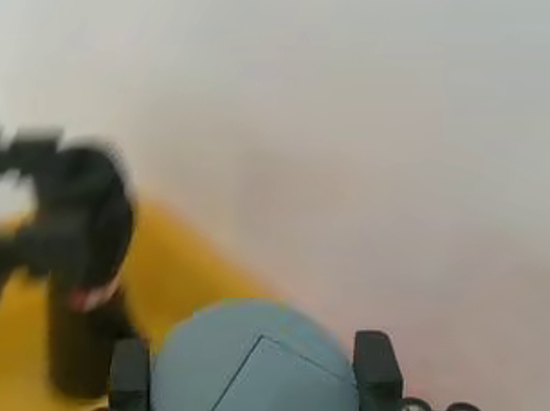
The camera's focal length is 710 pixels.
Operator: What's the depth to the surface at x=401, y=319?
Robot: approximately 362 millimeters
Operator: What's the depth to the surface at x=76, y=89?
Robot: approximately 533 millimeters
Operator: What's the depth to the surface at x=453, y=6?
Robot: approximately 286 millimeters
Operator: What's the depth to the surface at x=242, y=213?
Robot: approximately 433 millimeters
